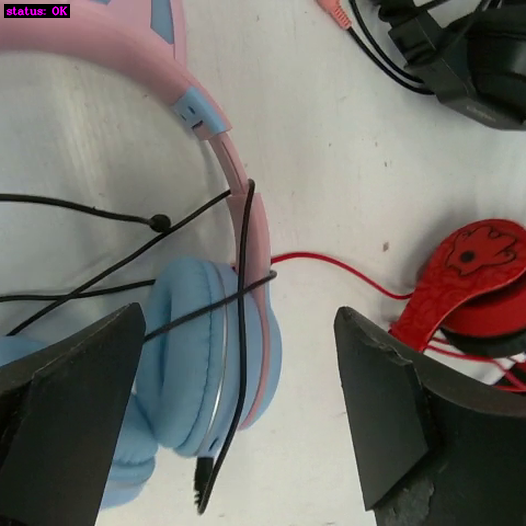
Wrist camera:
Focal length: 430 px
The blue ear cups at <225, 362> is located 3.0 centimeters from the end effector's fingertips.
